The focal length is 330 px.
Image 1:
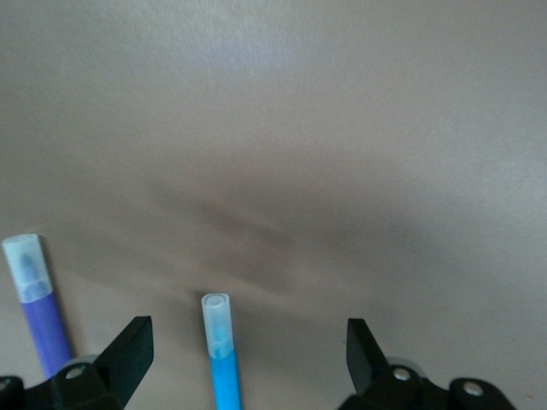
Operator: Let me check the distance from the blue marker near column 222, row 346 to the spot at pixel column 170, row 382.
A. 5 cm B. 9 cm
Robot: A. 5 cm
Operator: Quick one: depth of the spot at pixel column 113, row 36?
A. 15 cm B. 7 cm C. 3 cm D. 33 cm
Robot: A. 15 cm
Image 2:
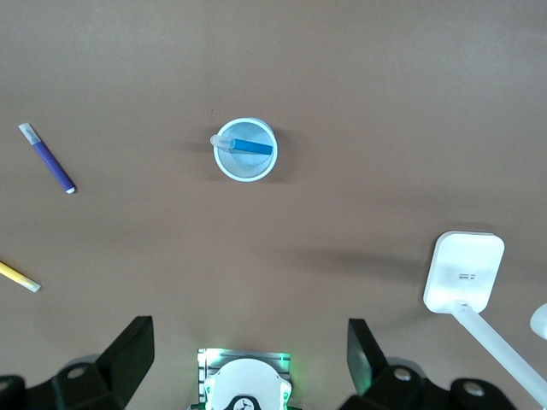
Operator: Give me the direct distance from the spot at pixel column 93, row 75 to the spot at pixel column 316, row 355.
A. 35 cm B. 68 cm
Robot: B. 68 cm
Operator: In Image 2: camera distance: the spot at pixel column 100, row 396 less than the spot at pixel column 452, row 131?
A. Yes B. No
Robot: A. Yes
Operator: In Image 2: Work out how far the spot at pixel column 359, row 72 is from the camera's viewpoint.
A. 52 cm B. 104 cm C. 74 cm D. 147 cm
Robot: A. 52 cm
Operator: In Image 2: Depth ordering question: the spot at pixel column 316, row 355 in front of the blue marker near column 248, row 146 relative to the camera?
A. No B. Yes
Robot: A. No
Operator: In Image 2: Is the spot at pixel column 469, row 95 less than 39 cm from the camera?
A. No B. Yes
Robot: A. No
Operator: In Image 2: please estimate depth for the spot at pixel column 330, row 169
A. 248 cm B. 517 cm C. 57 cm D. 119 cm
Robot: C. 57 cm
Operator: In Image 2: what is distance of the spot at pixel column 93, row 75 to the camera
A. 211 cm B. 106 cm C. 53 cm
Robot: C. 53 cm
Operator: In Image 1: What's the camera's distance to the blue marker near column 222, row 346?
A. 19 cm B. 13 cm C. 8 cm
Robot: A. 19 cm
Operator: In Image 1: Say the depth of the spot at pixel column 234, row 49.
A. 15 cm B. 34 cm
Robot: A. 15 cm
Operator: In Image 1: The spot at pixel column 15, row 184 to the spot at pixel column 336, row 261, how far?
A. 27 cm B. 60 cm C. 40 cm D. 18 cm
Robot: D. 18 cm
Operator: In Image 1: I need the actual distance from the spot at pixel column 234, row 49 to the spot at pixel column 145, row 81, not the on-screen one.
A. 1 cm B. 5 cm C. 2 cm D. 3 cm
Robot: B. 5 cm
